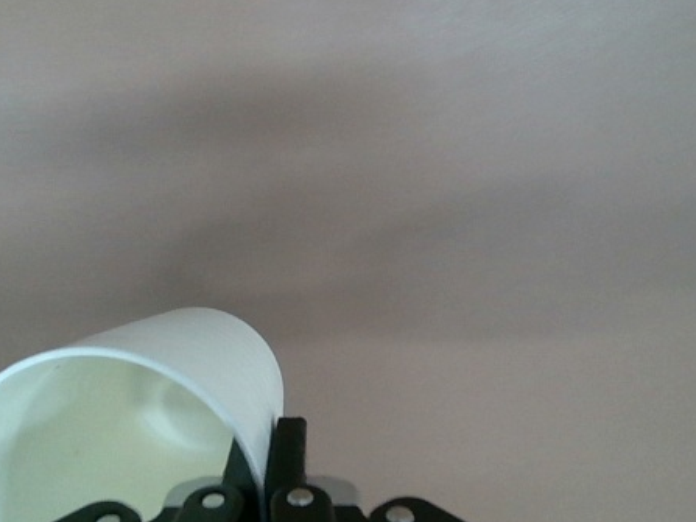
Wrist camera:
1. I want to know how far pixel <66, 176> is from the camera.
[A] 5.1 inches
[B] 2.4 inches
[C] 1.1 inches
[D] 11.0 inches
[D]
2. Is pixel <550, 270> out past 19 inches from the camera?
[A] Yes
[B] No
[B]
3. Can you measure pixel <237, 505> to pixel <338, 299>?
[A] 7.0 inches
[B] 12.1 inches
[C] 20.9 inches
[A]
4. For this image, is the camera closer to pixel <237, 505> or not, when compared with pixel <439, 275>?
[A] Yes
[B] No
[A]
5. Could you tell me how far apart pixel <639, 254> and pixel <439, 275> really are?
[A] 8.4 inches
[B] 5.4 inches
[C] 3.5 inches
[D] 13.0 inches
[C]
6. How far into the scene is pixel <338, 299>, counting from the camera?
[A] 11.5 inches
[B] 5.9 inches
[A]
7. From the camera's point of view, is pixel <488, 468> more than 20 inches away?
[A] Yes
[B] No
[B]
